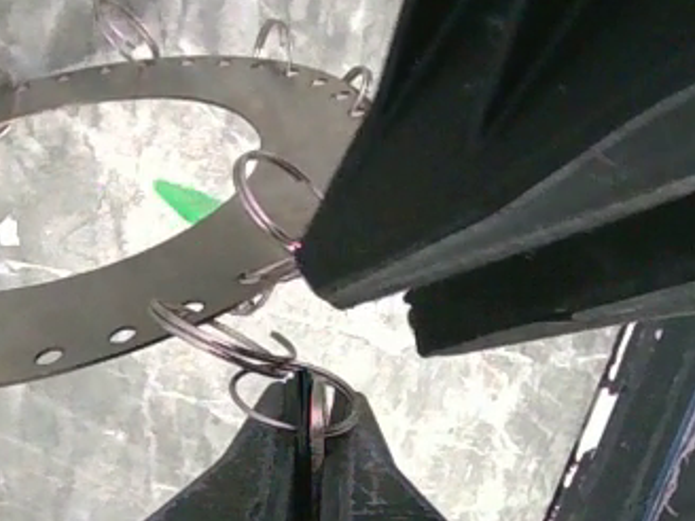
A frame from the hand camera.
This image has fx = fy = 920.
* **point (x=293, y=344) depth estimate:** 312 millimeters
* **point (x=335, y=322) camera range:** 323 millimeters
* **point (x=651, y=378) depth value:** 413 millimeters
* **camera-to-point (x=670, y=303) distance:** 122 millimeters
